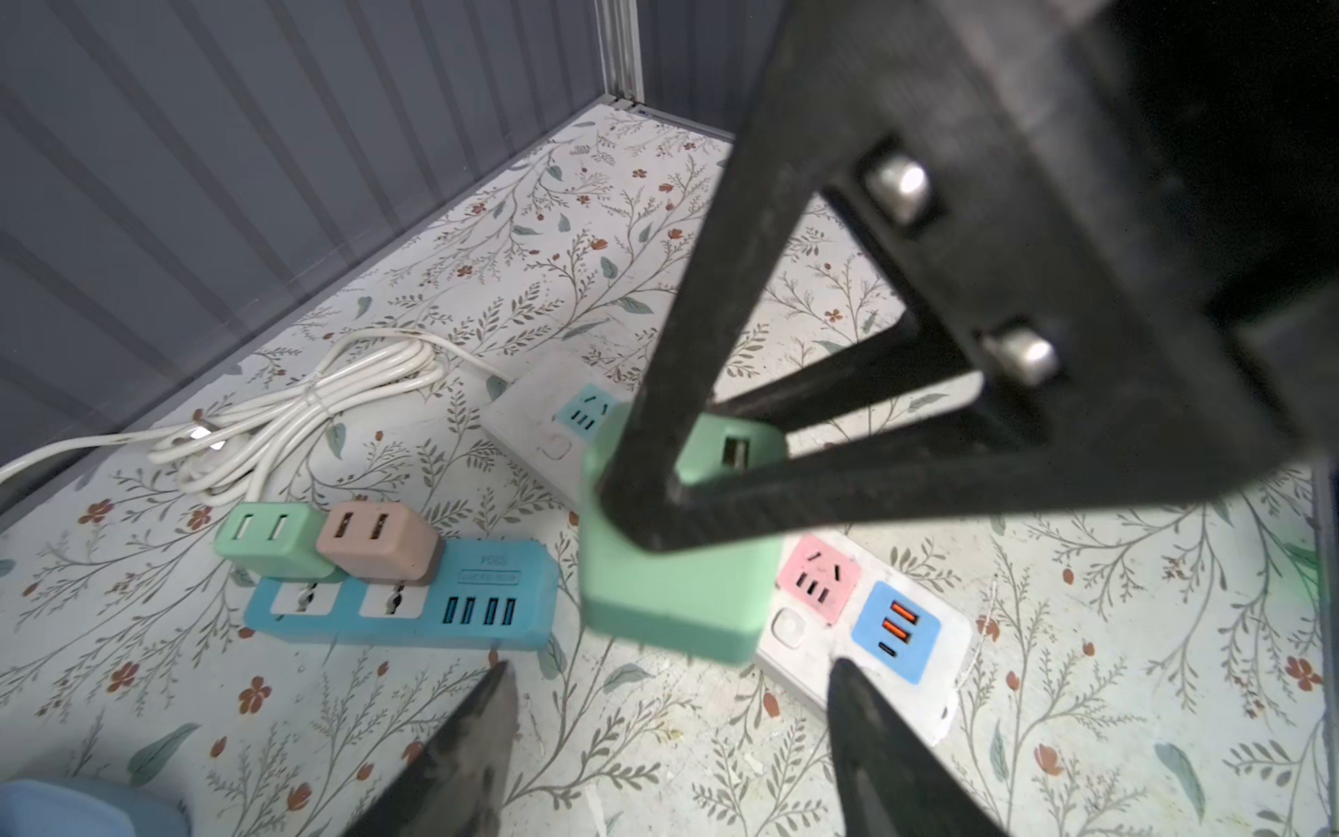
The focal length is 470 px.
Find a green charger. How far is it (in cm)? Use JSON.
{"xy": [690, 600], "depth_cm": 9.1}
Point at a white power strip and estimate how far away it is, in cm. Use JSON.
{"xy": [546, 416], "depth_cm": 31.0}
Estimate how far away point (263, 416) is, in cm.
32.1
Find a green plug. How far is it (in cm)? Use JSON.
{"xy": [267, 533], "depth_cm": 22.5}
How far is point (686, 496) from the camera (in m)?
0.08
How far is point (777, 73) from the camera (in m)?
0.04
